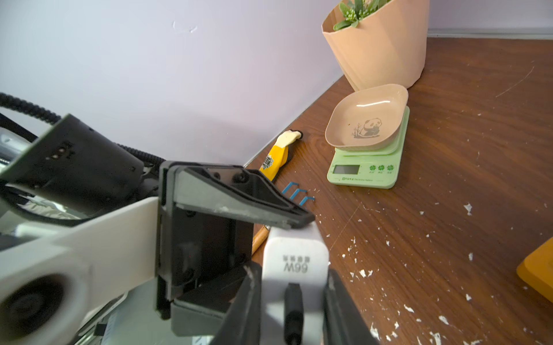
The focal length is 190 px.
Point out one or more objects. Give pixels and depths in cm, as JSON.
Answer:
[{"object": "beige rounded-square panda-print tray", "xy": [367, 119], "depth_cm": 40.5}, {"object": "small white cube charger", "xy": [295, 254], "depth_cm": 8.5}]

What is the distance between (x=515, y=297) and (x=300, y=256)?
0.890 feet

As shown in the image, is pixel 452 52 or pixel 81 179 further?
pixel 452 52

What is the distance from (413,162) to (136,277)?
390 millimetres

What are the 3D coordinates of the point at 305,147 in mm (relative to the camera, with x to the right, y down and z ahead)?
(54, -68, 534)

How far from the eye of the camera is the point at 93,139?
0.144 m

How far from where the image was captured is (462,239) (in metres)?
0.248

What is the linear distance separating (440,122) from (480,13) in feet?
0.898

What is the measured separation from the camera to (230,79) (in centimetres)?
58.5

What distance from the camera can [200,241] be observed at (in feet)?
0.440

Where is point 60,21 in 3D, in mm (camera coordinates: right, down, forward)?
(-482, -304, 415)

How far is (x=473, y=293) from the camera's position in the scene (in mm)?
217

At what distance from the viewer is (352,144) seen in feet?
1.296

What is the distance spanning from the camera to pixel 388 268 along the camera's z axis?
0.275m

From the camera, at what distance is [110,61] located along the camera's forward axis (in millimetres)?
477

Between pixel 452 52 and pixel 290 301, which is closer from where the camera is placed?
pixel 290 301

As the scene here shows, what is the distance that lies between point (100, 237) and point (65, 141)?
0.084 meters

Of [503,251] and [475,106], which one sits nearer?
[503,251]
